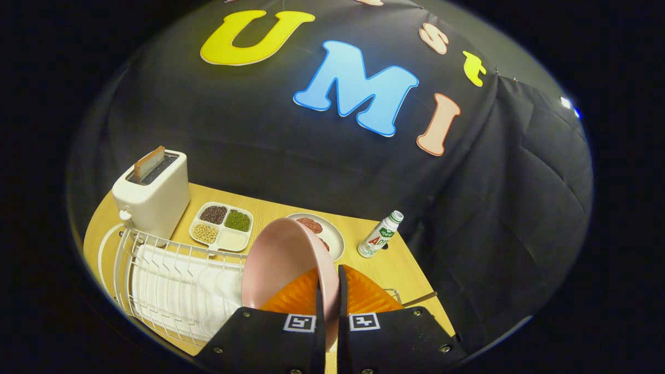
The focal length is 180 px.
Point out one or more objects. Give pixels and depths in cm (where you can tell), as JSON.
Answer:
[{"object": "pale pink plate", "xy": [284, 260], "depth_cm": 20.7}, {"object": "worktop", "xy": [399, 266], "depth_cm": 54.5}, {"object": "dish rack", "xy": [163, 282]}, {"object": "toaster", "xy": [153, 195]}]

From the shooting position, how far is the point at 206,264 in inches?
11.15

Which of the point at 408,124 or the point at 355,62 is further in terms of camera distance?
the point at 408,124

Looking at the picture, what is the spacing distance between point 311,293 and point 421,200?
2.749ft

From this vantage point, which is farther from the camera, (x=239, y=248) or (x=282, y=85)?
(x=282, y=85)

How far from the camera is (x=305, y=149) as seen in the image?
21.67 inches

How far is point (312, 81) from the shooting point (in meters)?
0.438

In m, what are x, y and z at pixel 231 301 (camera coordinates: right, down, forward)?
(-0.199, 0.250, 0.236)

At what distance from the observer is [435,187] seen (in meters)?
0.773

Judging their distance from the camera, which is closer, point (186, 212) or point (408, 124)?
point (186, 212)

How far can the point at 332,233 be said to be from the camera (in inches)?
21.88

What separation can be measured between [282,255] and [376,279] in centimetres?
37.7

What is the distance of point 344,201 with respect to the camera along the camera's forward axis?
27.24 inches

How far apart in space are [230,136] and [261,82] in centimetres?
20.5

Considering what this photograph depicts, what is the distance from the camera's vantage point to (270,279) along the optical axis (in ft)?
0.667

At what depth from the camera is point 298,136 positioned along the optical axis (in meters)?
0.524

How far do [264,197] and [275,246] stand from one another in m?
0.424

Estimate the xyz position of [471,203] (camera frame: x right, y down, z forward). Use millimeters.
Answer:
(669, 78, 673)
